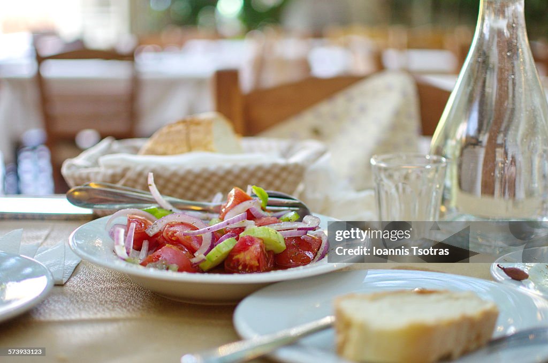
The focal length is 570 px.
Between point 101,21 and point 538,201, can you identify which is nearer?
point 538,201

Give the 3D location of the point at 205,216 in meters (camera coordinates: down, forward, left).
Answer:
(0.04, 0.72, 0.09)

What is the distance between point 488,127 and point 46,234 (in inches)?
23.3

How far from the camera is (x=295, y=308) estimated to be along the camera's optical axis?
1.51 feet

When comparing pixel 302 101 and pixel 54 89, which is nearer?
pixel 302 101

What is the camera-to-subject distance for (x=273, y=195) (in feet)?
2.37

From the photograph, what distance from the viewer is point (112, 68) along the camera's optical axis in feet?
8.97

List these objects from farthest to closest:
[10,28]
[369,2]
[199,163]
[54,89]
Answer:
[369,2]
[10,28]
[54,89]
[199,163]

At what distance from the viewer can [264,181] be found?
87cm

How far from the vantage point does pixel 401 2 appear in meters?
8.69

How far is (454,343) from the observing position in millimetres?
368

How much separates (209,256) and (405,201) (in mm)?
335

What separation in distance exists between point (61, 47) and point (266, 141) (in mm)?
2584

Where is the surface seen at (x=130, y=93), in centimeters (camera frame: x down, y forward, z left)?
(-40, 257, 65)

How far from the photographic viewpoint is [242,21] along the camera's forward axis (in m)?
9.07

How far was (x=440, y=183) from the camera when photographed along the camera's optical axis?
2.43 ft

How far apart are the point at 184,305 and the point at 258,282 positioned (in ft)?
0.29

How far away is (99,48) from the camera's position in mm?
2637

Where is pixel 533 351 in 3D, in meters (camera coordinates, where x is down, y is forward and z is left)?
(0.11, 0.37, -0.17)

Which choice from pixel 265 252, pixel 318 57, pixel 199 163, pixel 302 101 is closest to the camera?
pixel 265 252

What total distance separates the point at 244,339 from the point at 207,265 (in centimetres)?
13

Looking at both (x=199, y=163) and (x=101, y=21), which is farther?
(x=101, y=21)

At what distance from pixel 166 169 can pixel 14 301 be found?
39 cm
